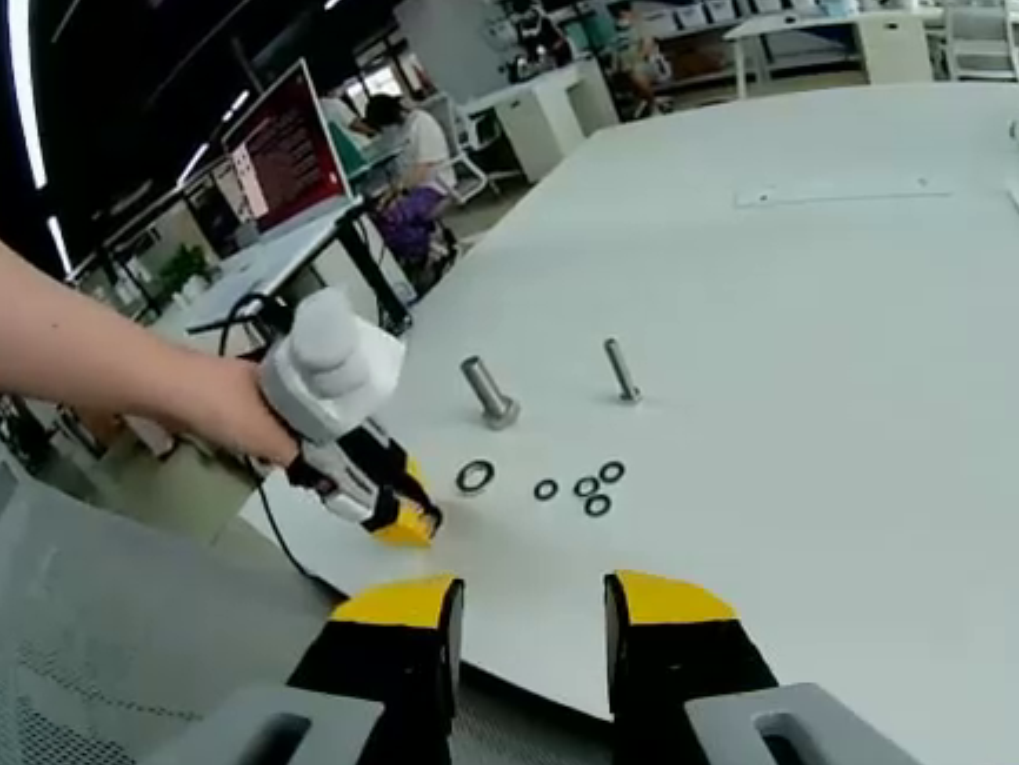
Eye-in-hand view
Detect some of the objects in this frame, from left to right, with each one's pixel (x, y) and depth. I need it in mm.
- computer monitor: [283, 161]; 749 mm
- large metal bolt: [500, 410]; 428 mm

